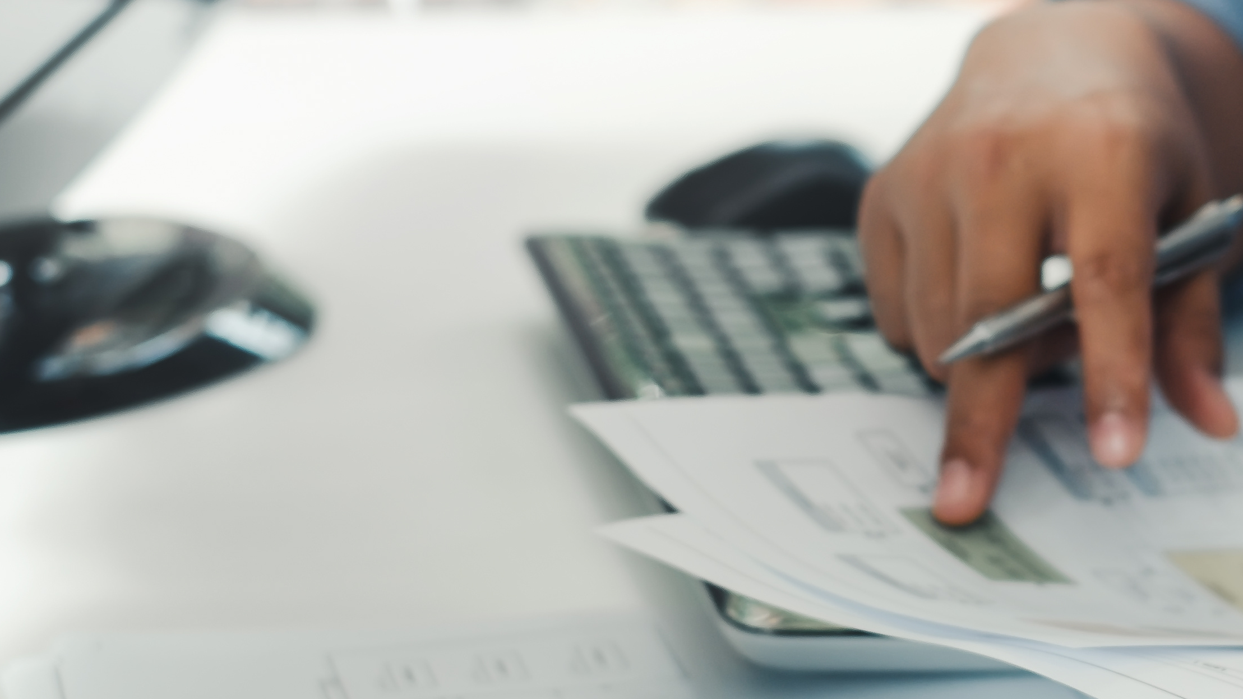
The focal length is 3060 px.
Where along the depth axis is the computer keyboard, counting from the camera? 99.1 centimeters
